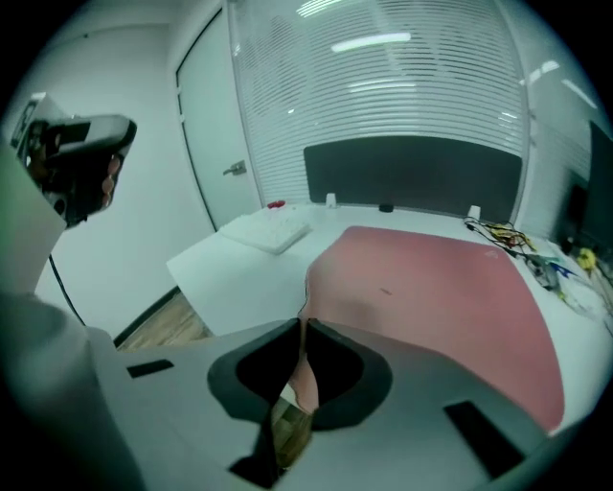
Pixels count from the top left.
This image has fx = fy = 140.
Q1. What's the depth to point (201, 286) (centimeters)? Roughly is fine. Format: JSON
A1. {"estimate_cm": 28}

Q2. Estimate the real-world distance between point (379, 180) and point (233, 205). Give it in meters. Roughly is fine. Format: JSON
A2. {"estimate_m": 1.04}

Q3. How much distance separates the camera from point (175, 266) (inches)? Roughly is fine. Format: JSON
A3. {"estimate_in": 15}

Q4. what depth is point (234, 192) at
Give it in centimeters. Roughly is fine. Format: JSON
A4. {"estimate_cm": 96}

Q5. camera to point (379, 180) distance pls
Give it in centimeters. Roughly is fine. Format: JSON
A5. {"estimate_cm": 45}

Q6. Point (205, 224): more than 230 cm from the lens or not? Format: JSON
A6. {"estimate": false}

